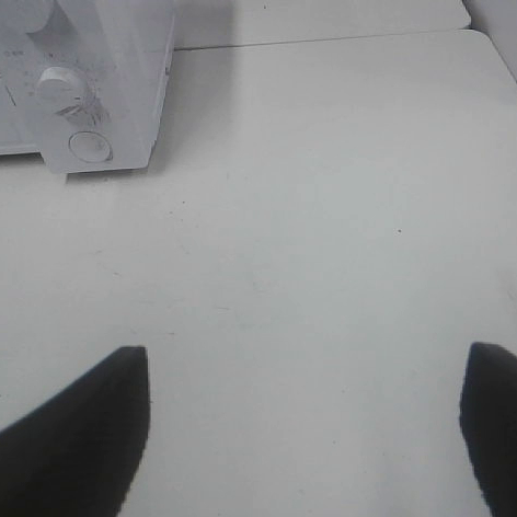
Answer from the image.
Prompt: Toward which side edge of the image should the button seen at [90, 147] be moved to line up with the gripper?
Response: right

Prompt: Given a maximum fingertip travel of 0.2 metres, is the microwave seen at [60, 79] within reach of the gripper? Answer yes or no.
Response: no

Prompt: Is the gripper's fingertip position short of the button after moving 0.5 metres forward? Answer yes or no.
Response: no

